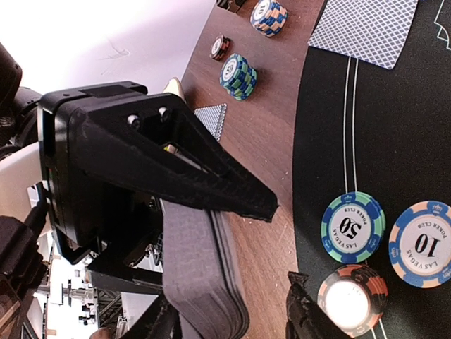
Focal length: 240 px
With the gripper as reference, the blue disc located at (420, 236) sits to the right.
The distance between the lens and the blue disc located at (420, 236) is 8 centimeters.
